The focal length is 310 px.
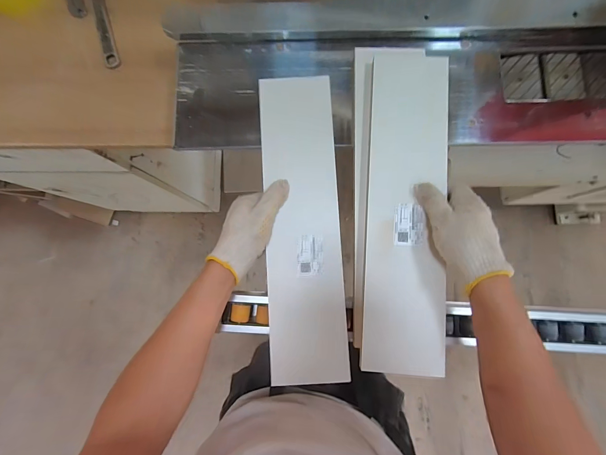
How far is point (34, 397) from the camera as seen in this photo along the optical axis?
1.533 metres

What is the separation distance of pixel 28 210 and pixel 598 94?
2217mm

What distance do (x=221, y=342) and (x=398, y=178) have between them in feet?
3.640

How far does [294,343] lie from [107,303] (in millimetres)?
1461

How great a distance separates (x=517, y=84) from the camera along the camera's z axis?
0.515 meters

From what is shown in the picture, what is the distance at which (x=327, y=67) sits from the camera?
0.515m

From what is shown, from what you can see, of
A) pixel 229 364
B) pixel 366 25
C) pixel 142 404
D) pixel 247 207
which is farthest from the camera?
pixel 229 364

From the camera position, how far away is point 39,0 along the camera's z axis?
2.061ft

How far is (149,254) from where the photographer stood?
1498 mm

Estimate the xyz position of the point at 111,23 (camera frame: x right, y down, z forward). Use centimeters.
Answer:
(-36.4, -38.7, 59.5)

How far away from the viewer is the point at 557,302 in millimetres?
1462

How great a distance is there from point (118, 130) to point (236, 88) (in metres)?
0.237

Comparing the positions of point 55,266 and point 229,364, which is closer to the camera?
point 229,364

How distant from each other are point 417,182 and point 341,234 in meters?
0.129

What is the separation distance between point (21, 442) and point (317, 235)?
2039mm

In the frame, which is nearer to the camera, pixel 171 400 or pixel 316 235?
pixel 171 400

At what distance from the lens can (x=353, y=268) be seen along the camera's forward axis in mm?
453

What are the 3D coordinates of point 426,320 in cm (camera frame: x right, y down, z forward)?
(16.5, 12.5, 41.9)

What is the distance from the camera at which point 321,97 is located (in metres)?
0.482

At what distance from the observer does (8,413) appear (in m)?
1.541

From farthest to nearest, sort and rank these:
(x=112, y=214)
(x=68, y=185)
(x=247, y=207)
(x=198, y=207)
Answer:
1. (x=112, y=214)
2. (x=198, y=207)
3. (x=68, y=185)
4. (x=247, y=207)

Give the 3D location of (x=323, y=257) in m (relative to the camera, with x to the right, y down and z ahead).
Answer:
(0.029, 0.043, 0.453)

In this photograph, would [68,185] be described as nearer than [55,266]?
Yes
